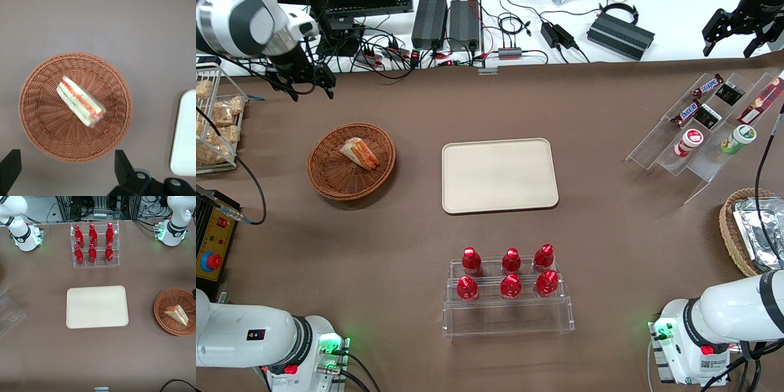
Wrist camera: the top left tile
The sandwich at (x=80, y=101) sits 360 mm from the camera.
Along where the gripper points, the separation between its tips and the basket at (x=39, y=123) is 289 mm.
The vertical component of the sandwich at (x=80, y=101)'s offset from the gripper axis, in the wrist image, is 17 mm up.
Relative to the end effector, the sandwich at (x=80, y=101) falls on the right.
